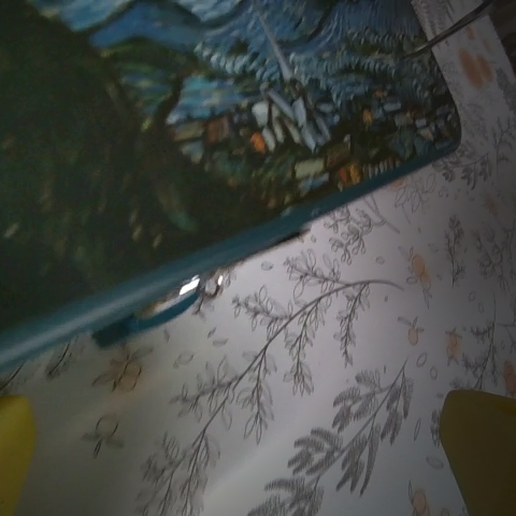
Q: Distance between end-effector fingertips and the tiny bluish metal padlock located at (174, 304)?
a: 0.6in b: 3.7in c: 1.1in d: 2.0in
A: c
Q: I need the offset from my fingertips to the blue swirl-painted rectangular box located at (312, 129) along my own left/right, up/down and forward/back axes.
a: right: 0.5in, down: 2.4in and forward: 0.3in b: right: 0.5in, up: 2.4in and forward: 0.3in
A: b
